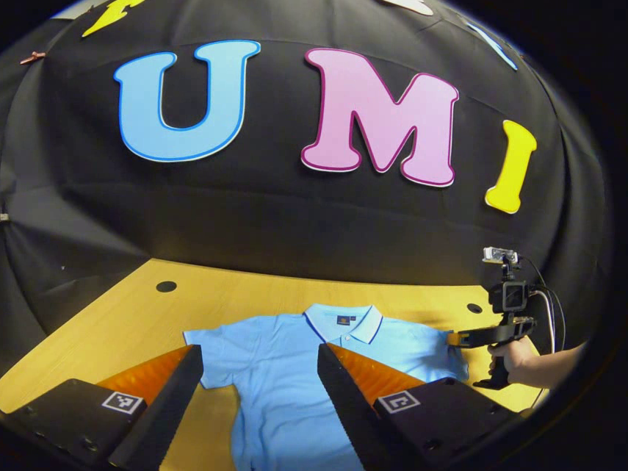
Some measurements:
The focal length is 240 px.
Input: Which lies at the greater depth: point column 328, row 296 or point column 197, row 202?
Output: Point column 328, row 296.
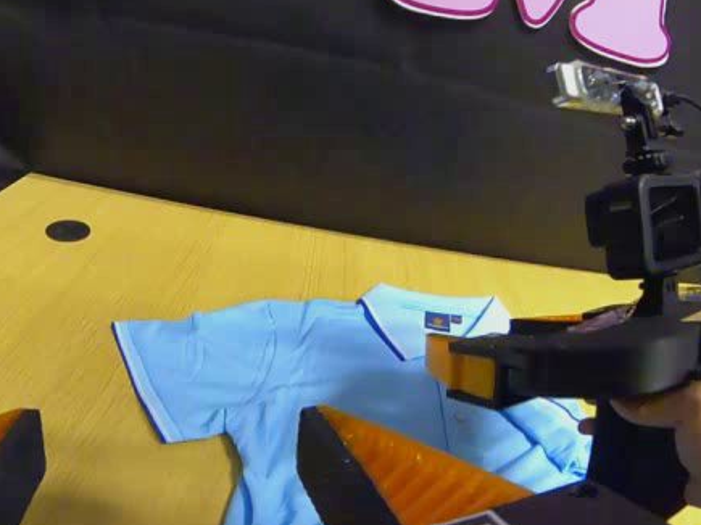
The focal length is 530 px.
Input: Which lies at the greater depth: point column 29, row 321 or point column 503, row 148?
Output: Point column 503, row 148.
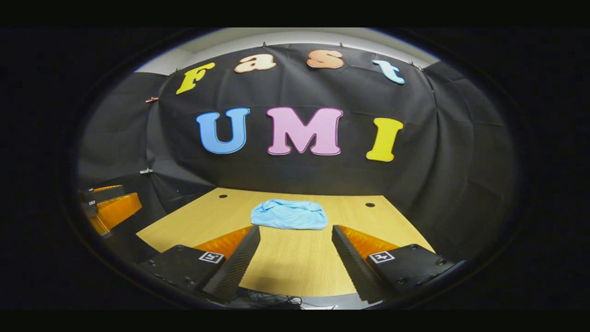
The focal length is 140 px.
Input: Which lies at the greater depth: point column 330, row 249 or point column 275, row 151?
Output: Point column 275, row 151.
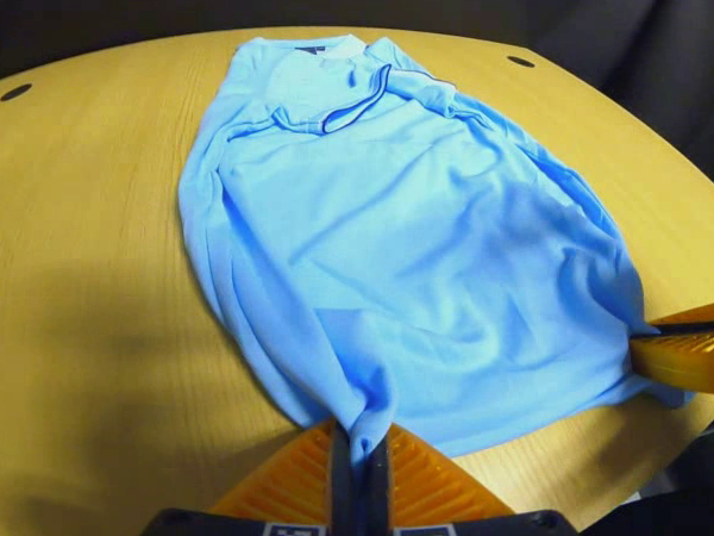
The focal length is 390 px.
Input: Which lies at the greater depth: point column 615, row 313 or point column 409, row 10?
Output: Point column 409, row 10.
